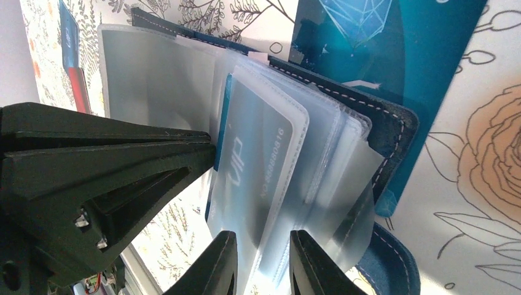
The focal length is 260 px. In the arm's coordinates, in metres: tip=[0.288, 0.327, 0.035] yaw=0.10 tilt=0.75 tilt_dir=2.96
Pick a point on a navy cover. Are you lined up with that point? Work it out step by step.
Navy cover: pixel (384, 126)
Where the gripper would land if lowered vertically: (280, 235)
Offset right in the image ≈ 0.029 m
Offset up in the image ≈ 0.042 m
Image right, in the arm's axes = (cos(yaw), sin(yaw)) = (cos(0.10), sin(0.10)) = (0.995, 0.100)
Image up, in the arm's axes = (-sin(yaw), cos(yaw)) = (-0.100, 0.995)
Move = offset right × image right + offset up × image up = 0.029 × (0.995, 0.100) + 0.042 × (-0.100, 0.995) = (0.025, 0.045) m
Goal = tip + move = (0.288, 0.327) + (0.025, 0.045) = (0.313, 0.372) m
Length of the move = √(0.025² + 0.045²) = 0.051 m
Lined up (within 0.02 m)? 0.051 ≥ 0.02, so no
